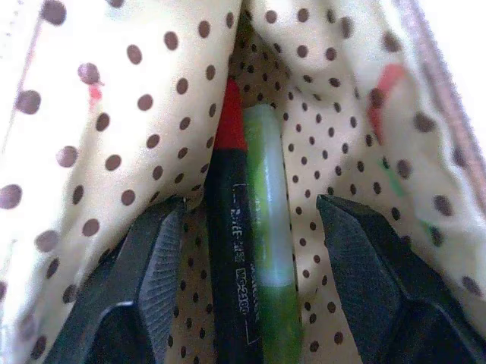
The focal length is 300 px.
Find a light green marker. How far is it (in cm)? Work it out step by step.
Pixel: (269, 227)
Opposite edges: (254, 236), (290, 232)
Apparent size = √((290 − 254)² + (236 − 232)²) = 36 px
True size ≈ 1.6 cm
Depth = focal length × true size / apparent size = 300 × 1.6 / 36 = 13.3 cm
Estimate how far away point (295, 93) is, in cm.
12.5
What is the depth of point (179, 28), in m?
0.07
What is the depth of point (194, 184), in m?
0.11
